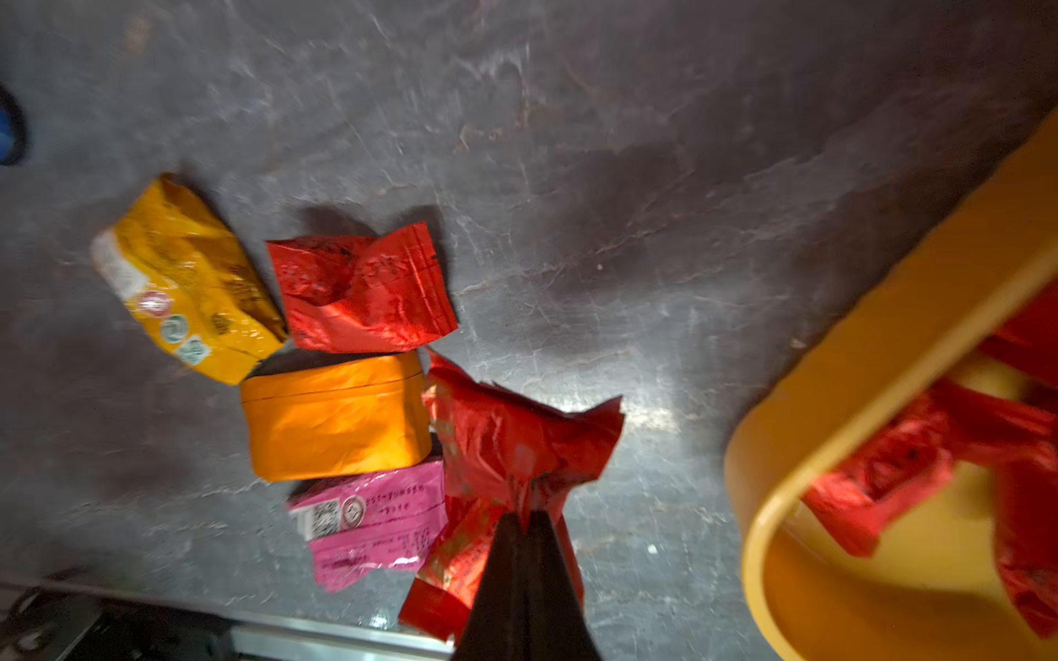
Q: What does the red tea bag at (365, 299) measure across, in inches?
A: About 2.9 in.
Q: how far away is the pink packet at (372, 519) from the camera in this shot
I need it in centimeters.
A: I'd say 19.4 cm.
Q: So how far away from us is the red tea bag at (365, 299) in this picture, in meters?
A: Close to 0.172 m.
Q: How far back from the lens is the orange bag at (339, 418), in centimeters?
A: I'd estimate 19.4 cm.
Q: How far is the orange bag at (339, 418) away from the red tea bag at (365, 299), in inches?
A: That's roughly 2.6 in.
